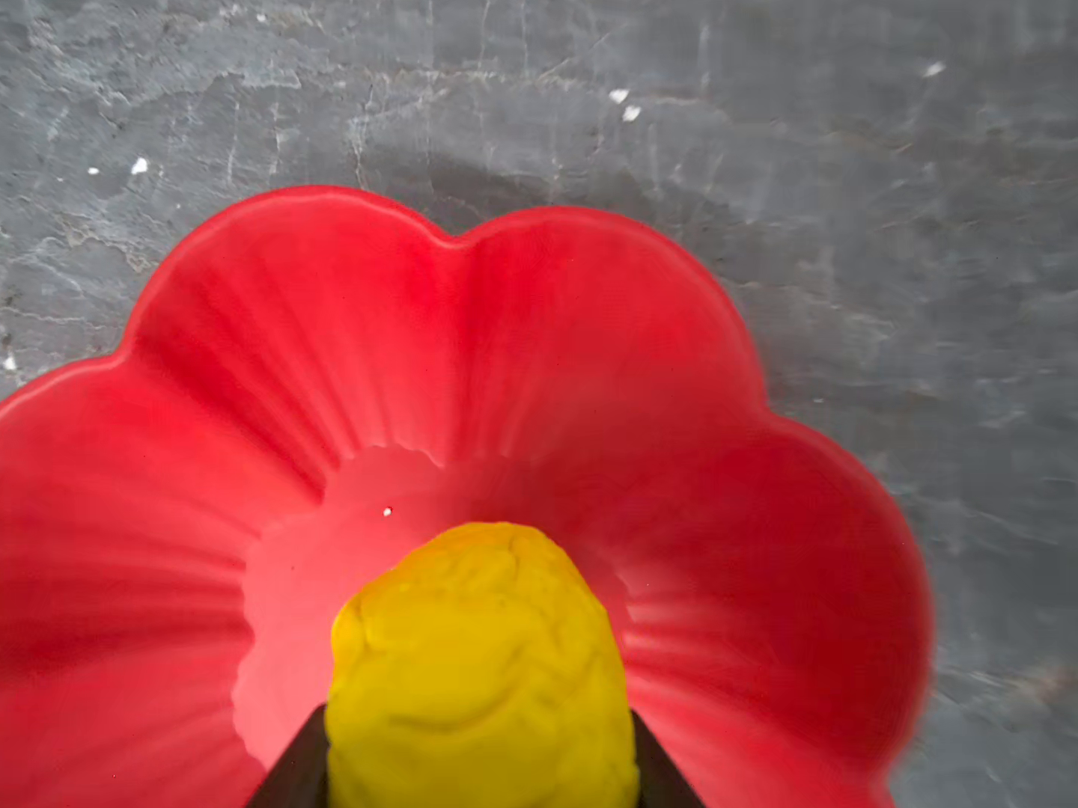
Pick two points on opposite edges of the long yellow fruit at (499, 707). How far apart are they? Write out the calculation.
Real size ≈ 4.2 cm
Opposite edges: (326, 707), (628, 707)
Size in the image = 628 - 326 = 302 px
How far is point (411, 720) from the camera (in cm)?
6.4
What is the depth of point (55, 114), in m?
0.17
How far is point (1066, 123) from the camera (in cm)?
17.5
